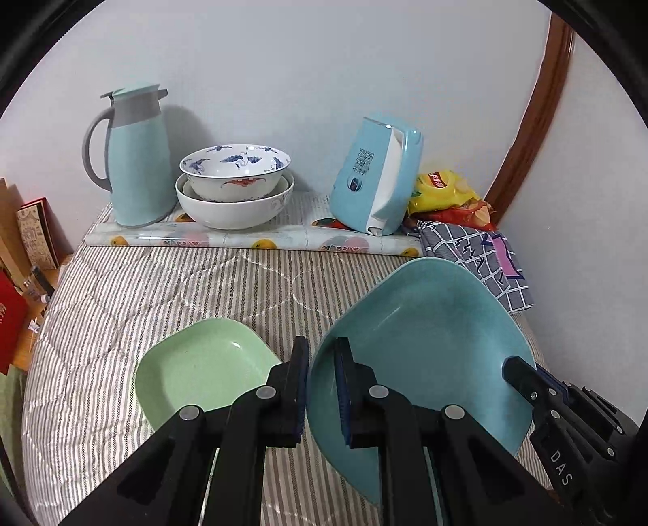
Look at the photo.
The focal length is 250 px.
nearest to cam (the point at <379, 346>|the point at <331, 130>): The point at <379, 346>.
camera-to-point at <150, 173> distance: 30.5 cm.
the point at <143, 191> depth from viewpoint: 31.3 cm.
